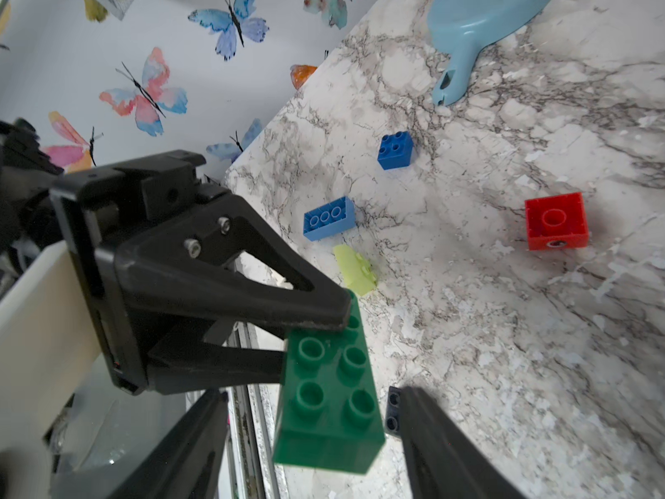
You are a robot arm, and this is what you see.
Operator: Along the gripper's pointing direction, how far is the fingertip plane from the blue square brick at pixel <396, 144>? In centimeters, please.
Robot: 26.5 cm.
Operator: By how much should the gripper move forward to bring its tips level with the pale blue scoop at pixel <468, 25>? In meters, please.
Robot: 0.316 m.
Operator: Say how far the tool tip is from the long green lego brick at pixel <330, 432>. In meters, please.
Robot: 0.017 m.
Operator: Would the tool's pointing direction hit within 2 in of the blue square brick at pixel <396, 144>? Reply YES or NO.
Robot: NO.
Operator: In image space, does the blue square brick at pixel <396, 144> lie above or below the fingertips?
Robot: Above.
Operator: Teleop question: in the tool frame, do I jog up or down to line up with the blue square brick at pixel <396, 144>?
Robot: Up.
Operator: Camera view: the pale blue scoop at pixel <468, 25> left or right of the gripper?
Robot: Right.
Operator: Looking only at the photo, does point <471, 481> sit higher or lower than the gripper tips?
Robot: Lower.
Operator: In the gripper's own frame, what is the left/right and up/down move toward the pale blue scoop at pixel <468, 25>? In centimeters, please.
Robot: 17.6 cm right, then 15.6 cm up.
